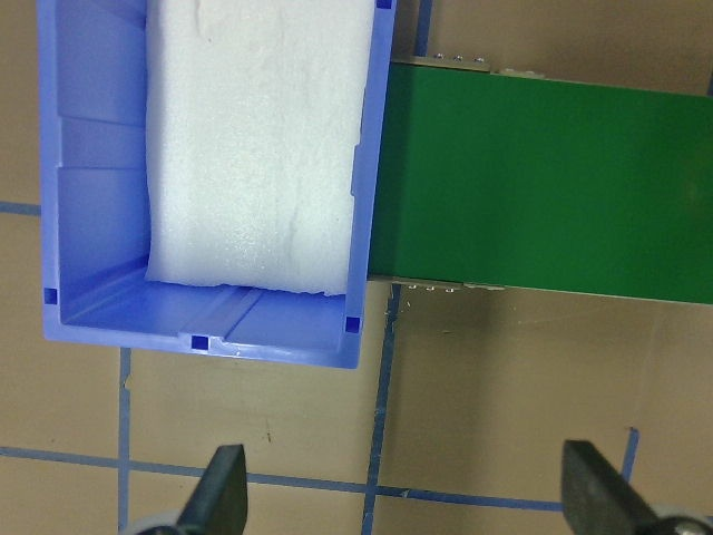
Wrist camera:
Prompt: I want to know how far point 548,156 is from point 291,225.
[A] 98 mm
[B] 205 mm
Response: B

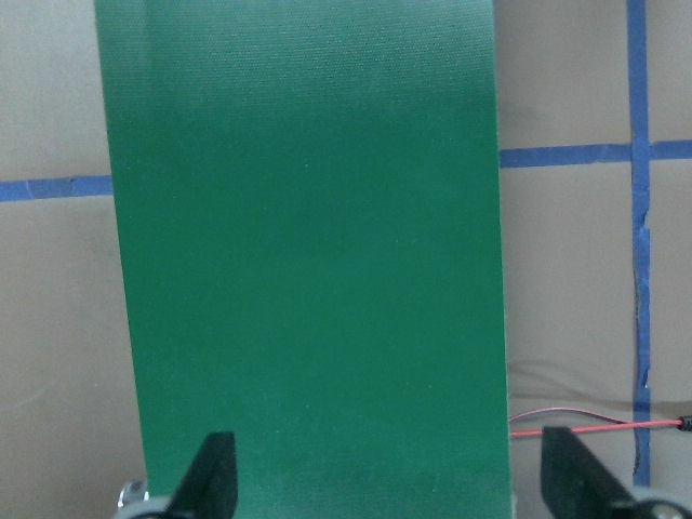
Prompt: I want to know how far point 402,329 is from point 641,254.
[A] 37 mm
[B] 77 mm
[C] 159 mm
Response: C

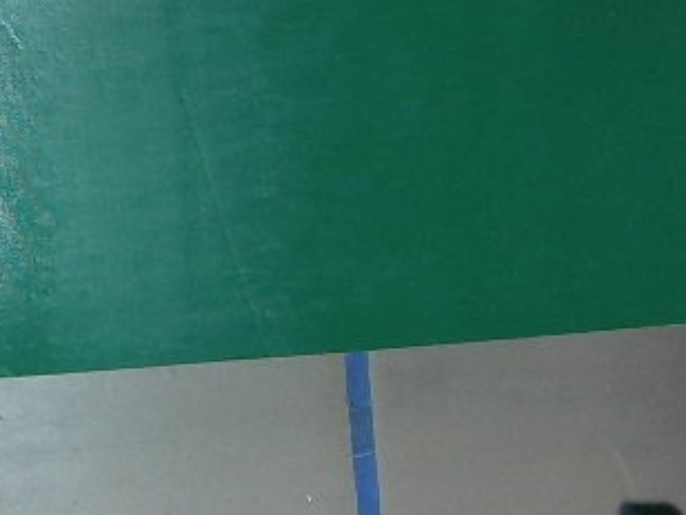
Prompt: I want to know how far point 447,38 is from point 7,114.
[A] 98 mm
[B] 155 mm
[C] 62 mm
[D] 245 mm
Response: B

